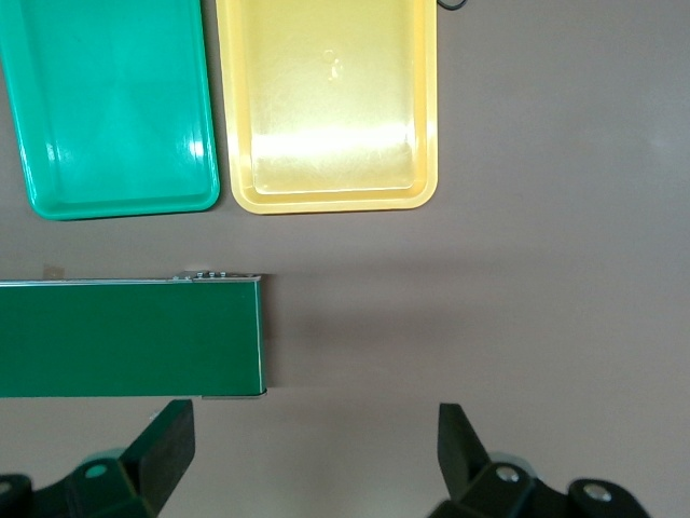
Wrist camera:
**Question:** Work out how far the spot at pixel <602, 196> is from the camera's viewpoint. Give it in cm. No need to be exact. Answer in JSON.
**Answer:** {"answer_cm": 56}

**Question:** Please report the distance between the lens and the spot at pixel <606, 390>. Give it in cm. No need to be exact. Answer in JSON.
**Answer:** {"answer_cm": 61}

**Question:** From where this photo was taken, how far away is the spot at pixel <673, 232>, in cm? No need to be exact. Answer in JSON.
**Answer:** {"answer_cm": 57}

**Question:** Determine whether the spot at pixel <562, 462> is positioned farther from the camera than the spot at pixel <115, 84>. Answer in JSON.
**Answer:** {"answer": true}

**Question:** What is the depth value of the spot at pixel <259, 101>, in cm? No need to be exact. Answer in JSON.
**Answer:** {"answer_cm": 54}

**Question:** Tell me how far into the scene the spot at pixel <54, 323> sits, measured from the camera. Give it in cm. No need to be exact. Answer in JSON.
**Answer:** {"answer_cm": 52}

